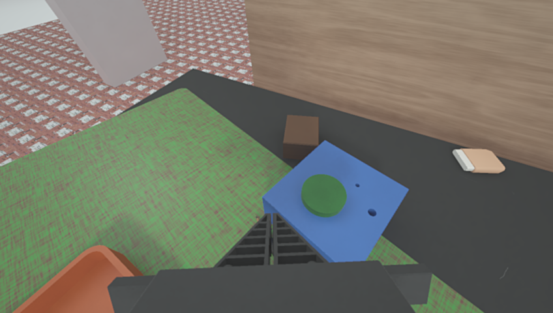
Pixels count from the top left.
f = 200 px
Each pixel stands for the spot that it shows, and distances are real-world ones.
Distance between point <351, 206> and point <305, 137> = 11.2 centimetres
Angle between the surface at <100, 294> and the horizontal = 0 degrees
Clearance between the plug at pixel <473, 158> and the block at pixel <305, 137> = 19.1 centimetres
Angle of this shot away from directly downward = 40 degrees
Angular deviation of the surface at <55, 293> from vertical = 0 degrees
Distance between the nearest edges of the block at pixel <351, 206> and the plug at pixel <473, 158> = 12.9 centimetres
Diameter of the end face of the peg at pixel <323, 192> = 4.1 centimetres
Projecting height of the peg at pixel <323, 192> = 0.8 centimetres
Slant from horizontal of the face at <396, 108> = 90 degrees
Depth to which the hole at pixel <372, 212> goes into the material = 0.8 centimetres
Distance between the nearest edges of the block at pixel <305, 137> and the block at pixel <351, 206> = 0.7 centimetres
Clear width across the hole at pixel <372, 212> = 0.7 centimetres
